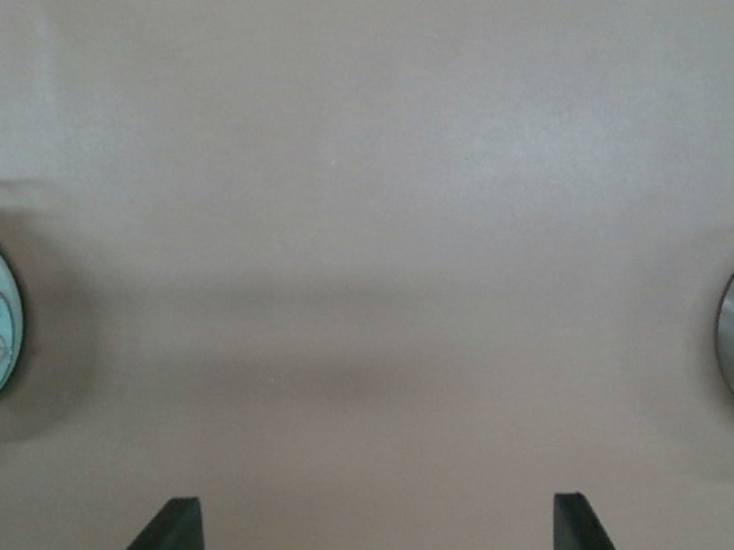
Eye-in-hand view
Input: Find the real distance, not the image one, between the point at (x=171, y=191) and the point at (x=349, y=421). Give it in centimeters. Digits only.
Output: 30.5
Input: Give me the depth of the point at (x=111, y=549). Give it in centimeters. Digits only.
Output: 69.9
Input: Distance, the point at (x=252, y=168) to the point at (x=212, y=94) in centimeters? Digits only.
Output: 8.4
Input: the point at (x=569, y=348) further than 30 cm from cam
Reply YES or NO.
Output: YES
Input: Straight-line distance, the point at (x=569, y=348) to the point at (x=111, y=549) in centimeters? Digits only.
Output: 56.3
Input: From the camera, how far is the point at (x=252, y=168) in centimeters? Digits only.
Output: 62.7
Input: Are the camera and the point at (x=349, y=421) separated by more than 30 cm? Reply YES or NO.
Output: YES
